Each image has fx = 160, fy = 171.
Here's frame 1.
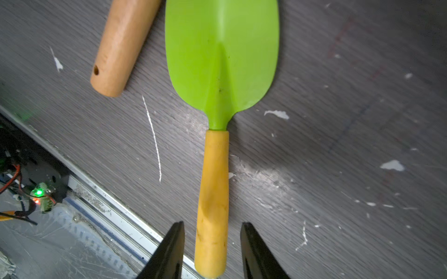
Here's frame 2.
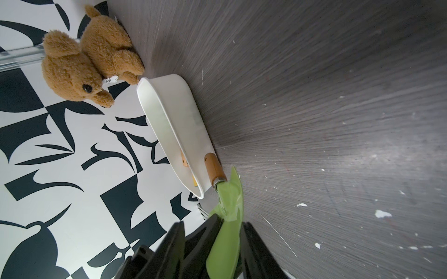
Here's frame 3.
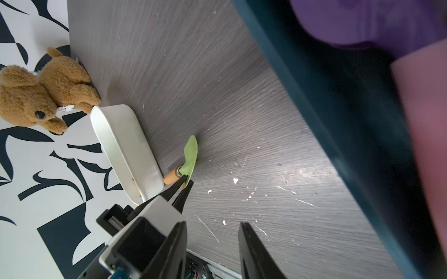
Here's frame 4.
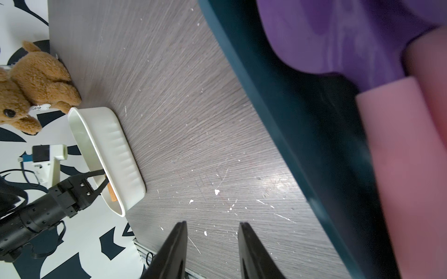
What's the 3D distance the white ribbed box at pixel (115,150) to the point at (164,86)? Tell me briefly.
I get 19.3 centimeters.

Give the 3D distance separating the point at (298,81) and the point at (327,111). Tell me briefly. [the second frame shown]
I'd say 3.3 centimeters.

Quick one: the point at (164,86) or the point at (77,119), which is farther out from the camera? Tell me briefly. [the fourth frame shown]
The point at (77,119) lies farther out.

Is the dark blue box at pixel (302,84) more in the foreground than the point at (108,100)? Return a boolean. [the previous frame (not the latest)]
true

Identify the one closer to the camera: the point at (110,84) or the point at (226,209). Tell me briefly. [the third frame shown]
Pretty sure it's the point at (226,209).

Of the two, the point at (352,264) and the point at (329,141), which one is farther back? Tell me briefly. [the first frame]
It's the point at (352,264).

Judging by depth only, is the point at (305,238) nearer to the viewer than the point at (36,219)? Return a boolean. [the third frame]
true

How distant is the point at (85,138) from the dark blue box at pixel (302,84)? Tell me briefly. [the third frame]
That's roughly 82.6 centimeters.

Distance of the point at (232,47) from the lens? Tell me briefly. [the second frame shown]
I'd estimate 17.1 centimeters.

